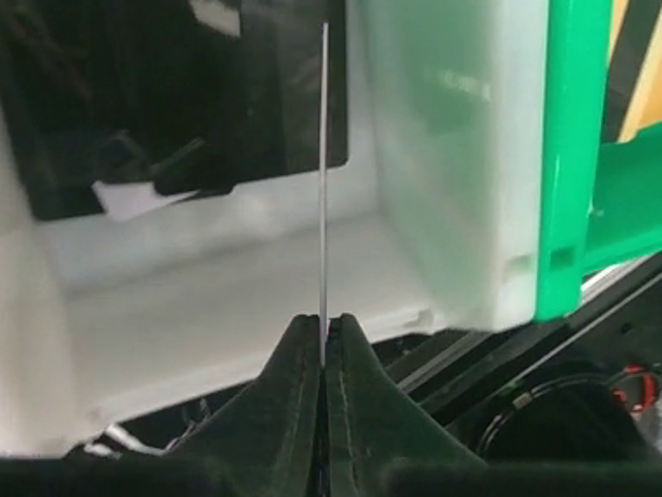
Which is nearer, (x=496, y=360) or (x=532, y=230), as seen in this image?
(x=532, y=230)

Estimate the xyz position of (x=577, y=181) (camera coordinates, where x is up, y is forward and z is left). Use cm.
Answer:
(1.4, 15.2, -5.0)

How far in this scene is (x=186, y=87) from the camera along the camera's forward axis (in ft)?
0.61

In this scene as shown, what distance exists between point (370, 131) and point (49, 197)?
0.09 m

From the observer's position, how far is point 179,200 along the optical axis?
0.20 meters

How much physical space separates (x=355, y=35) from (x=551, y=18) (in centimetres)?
7.7

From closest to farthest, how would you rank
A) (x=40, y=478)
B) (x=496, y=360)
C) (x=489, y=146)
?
(x=40, y=478)
(x=489, y=146)
(x=496, y=360)

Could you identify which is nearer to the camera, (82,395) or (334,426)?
(334,426)

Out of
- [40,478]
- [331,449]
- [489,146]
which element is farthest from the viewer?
[489,146]

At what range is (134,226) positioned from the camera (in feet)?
0.70

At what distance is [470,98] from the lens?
148mm

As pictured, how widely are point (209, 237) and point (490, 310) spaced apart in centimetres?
9.1

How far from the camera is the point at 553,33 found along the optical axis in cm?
13.3

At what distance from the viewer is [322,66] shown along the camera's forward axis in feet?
0.63

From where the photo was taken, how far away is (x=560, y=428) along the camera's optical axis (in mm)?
280

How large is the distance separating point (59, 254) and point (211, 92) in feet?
0.22

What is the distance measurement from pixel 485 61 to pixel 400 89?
0.05 metres

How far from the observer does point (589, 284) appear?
0.30 m

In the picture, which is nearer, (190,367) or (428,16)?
(428,16)

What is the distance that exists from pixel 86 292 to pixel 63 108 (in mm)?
62

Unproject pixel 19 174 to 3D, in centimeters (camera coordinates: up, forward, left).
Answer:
(1.9, 18.9, 7.8)

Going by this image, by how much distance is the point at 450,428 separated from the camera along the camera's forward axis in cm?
30.5

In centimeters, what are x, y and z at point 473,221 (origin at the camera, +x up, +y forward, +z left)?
(0.6, 16.5, -3.1)
